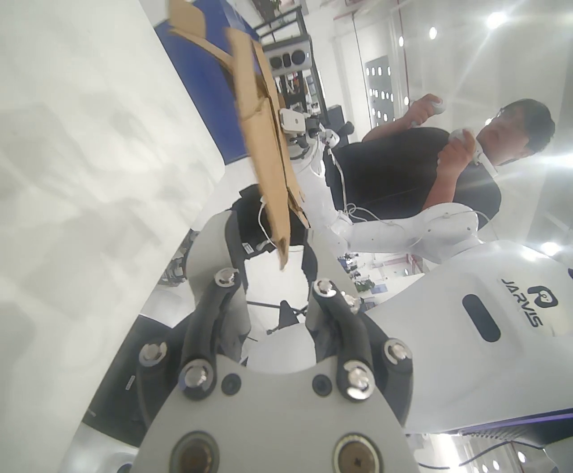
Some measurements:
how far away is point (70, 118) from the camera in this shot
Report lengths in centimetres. Roughly 24.7 centimetres from the viewpoint.
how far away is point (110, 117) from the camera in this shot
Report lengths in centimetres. Roughly 30.6 centimetres from the viewpoint.
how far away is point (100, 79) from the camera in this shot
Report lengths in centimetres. Roughly 29.9 centimetres from the viewpoint.
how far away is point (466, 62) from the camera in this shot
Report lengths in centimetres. Roughly 397.0 centimetres from the viewpoint.
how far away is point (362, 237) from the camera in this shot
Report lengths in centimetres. Roughly 57.7 centimetres from the viewpoint.
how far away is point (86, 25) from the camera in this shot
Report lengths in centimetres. Roughly 28.7 centimetres from the viewpoint.
